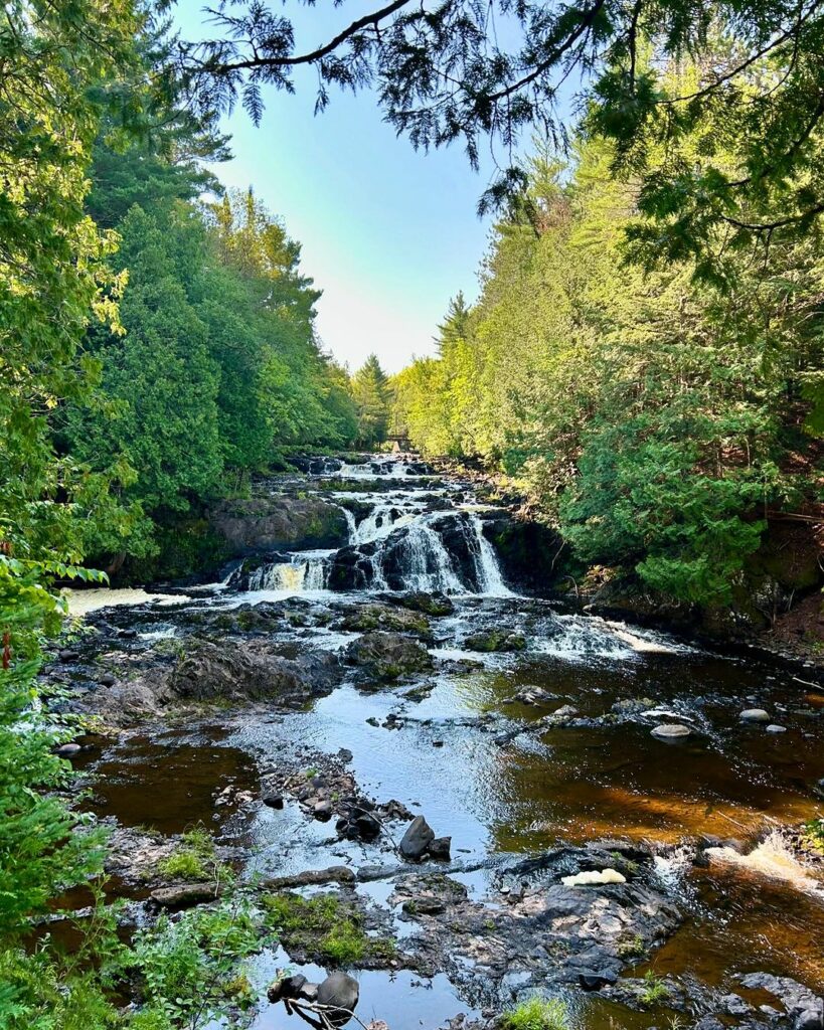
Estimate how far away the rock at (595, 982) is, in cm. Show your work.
Endpoints: (578, 981), (616, 980)
True size ≈ 29.0 cm
Size in the image = √((616 − 578)² + (981 − 980)²) = 38 px
Focal length ≈ 600 px
Distance from the camera = focal length × true size / size in the image = 600 × 29.0 / 38 = 457.9 cm
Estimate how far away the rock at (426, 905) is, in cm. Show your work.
Endpoints: (402, 905), (445, 906)
True size ≈ 38.2 cm
Size in the image = √((445 − 402)² + (906 − 905)²) = 43 px
Distance from the camera = focal length × true size / size in the image = 600 × 38.2 / 43 = 533.0 cm
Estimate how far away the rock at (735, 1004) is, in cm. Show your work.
Endpoints: (722, 995), (747, 1014)
True size ≈ 21.8 cm
Size in the image = √((747 − 722)² + (1014 − 995)²) = 31 px
Distance from the camera = focal length × true size / size in the image = 600 × 21.8 / 31 = 421.9 cm
